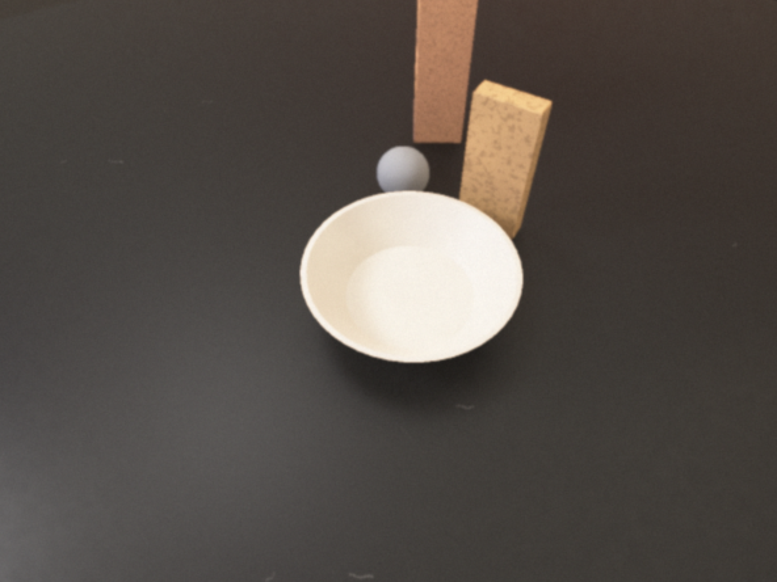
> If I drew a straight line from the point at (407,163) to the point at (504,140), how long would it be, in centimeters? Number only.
8.1
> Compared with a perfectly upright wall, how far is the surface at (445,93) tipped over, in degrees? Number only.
0
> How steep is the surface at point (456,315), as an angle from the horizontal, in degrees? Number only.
0
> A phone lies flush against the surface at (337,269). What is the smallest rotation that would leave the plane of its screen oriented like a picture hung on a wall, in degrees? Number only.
39
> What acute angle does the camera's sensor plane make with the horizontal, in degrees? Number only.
38
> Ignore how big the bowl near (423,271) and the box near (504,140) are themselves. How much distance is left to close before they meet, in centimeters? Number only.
1.7
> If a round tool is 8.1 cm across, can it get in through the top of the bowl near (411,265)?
yes
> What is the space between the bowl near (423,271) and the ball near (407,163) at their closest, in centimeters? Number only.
2.0
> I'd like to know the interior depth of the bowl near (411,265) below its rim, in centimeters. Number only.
2.8
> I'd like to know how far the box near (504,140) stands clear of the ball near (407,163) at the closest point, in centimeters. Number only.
3.0
